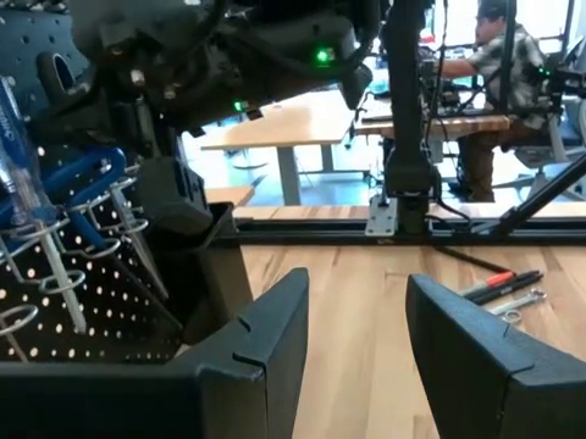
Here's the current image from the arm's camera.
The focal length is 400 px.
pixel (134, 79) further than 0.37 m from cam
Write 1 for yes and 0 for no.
0
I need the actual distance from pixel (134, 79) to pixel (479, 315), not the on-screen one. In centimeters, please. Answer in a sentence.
Measured point to point, pixel (134, 79) and pixel (479, 315) are 20.3 cm apart.
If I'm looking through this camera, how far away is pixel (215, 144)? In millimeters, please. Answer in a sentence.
The distance from the camera to pixel (215, 144) is 2128 mm.
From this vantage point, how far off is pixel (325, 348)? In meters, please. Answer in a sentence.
The depth of pixel (325, 348) is 0.485 m.
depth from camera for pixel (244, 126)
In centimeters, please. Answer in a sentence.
In camera coordinates, pixel (244, 126) has a depth of 247.9 cm.
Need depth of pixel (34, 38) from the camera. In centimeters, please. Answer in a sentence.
The distance from the camera to pixel (34, 38) is 31.4 cm.
